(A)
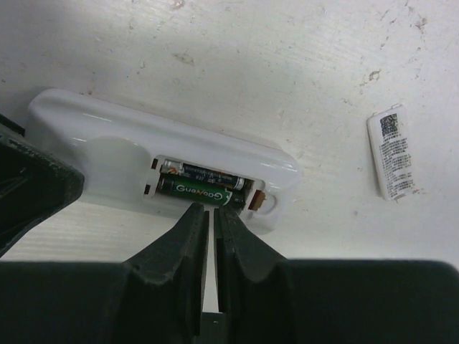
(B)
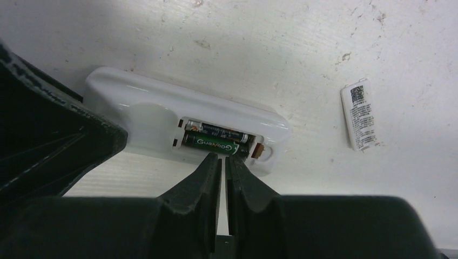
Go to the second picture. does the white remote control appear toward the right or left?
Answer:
left
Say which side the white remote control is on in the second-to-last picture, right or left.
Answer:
left
